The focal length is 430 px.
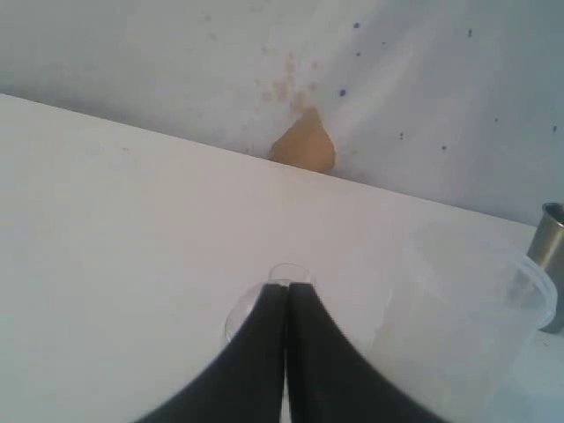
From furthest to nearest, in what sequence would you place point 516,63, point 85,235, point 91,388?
point 516,63 > point 85,235 > point 91,388

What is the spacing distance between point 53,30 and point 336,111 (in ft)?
1.469

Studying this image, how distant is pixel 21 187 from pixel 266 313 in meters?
0.475

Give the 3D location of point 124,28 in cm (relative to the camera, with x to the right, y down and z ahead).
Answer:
(-23.1, -24.3, 65.0)

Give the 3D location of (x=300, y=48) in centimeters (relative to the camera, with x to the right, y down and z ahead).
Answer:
(2.9, -20.7, 63.1)

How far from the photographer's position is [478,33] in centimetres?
59.0

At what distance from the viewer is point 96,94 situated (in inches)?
27.90

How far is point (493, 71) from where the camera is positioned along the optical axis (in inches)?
24.11

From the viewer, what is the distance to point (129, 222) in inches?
18.37

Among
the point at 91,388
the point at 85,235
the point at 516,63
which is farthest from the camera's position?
the point at 516,63

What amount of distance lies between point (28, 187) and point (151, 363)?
27.6 centimetres

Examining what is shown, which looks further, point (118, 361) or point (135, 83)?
point (135, 83)

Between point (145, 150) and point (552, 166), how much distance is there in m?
0.612

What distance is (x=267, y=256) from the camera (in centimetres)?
47.1

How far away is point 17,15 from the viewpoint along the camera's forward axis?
0.662 metres

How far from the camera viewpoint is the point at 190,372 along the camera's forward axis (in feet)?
1.055

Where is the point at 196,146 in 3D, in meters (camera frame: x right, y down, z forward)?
(-0.132, -0.072, 0.688)

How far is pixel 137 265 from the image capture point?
1.343 feet

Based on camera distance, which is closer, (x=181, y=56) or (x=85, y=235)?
(x=85, y=235)

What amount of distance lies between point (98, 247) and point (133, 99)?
35.4 centimetres

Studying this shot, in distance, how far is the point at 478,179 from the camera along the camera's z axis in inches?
27.29
